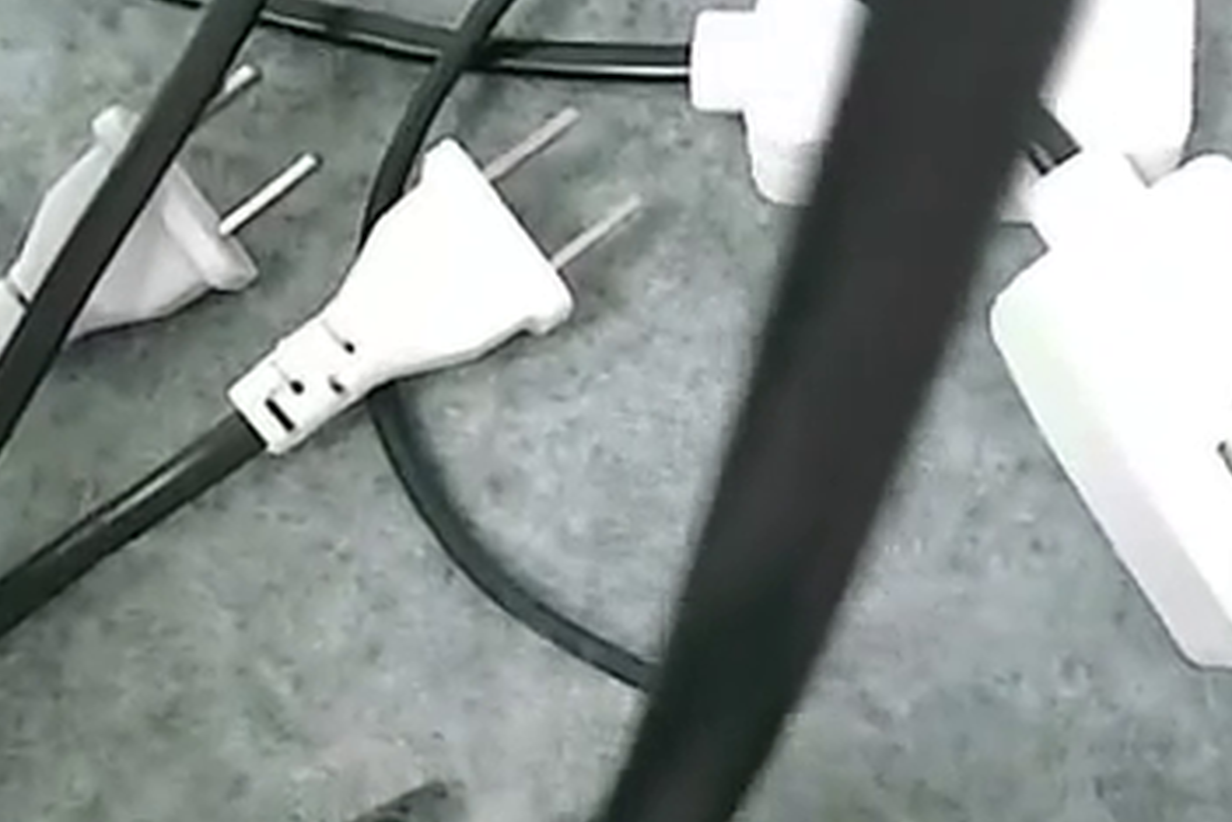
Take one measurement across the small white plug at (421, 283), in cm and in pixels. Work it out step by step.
True span ≈ 2.0 cm
Edge pixels: (367, 237), (496, 346)
Span in the image = √((496 − 367)² + (346 − 237)²) = 169 px
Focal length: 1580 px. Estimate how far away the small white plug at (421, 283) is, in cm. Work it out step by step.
Distance from the camera = focal length × true span / span in the image = 1580 × 2.0 / 169 = 18.7 cm
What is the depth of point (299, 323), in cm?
20.0
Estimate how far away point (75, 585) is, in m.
0.195
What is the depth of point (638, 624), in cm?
18.6
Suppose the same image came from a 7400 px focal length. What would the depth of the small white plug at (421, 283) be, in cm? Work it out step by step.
Distance from the camera = focal length × true span / span in the image = 7400 × 2.0 / 169 = 87.6 cm
